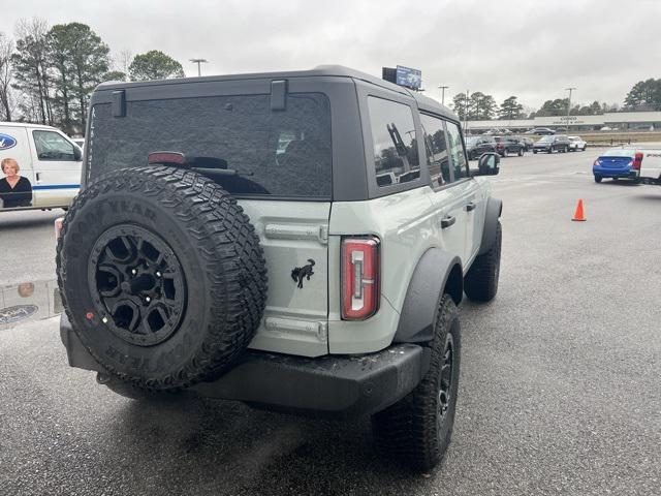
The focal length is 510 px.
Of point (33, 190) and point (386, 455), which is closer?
point (386, 455)

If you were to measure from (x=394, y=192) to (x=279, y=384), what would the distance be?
1.04 m

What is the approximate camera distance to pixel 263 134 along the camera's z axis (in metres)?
2.37

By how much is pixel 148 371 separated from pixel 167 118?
4.12 ft

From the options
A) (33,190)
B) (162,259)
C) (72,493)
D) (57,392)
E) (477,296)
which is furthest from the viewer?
(33,190)

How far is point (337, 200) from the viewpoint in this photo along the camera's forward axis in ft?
7.11

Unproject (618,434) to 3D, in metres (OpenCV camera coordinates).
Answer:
(1.66, 1.08, 2.97)

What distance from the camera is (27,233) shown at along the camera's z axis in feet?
31.6

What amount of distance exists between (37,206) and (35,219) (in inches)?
57.4

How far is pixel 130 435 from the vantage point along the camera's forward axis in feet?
9.71

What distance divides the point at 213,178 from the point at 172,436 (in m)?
1.54

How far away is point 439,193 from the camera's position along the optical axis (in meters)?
3.22

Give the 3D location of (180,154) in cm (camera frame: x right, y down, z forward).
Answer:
(-68, -43, 234)

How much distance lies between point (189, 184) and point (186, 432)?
164 centimetres

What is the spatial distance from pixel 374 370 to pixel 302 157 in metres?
0.98

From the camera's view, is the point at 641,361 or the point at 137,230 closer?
the point at 137,230

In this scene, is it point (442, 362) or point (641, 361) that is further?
point (641, 361)

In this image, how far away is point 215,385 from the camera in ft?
7.52

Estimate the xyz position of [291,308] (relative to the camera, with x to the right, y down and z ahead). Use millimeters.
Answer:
(-168, 262, 2230)

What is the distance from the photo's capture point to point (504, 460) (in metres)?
2.73

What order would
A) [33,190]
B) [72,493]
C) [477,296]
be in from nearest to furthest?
1. [72,493]
2. [477,296]
3. [33,190]

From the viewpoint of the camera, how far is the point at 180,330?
2.06m

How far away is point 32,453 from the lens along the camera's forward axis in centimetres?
278
